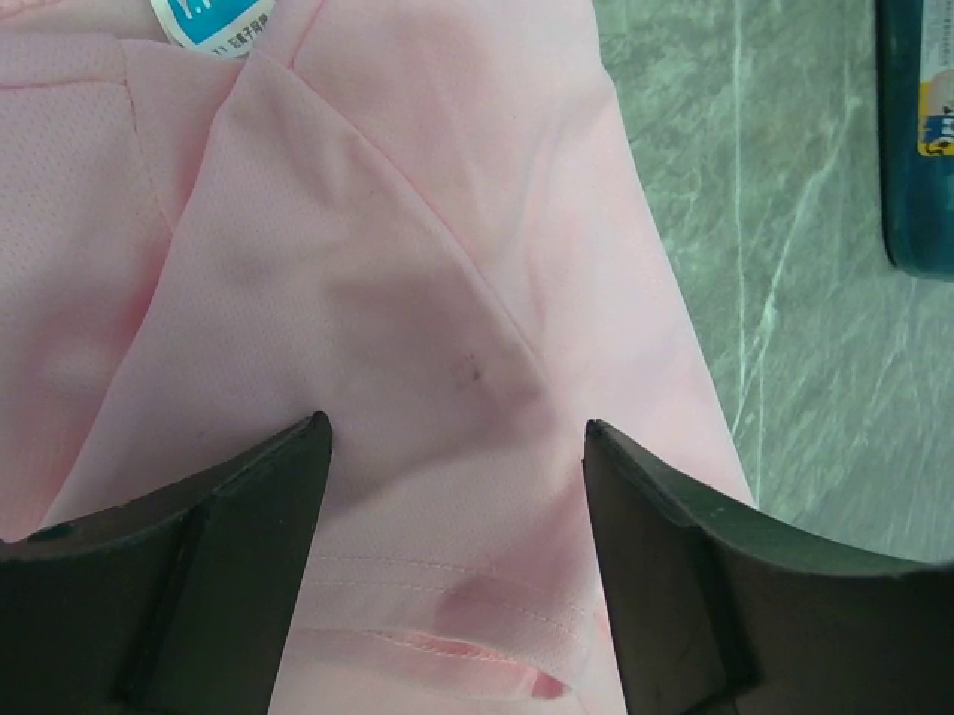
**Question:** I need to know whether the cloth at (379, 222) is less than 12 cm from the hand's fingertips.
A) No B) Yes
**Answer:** B) Yes

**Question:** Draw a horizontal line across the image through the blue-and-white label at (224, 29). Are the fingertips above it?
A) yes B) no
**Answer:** B) no

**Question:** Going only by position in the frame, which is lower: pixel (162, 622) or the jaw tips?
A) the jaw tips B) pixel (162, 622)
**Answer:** B) pixel (162, 622)

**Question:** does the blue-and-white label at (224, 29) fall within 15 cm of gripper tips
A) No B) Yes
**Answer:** B) Yes

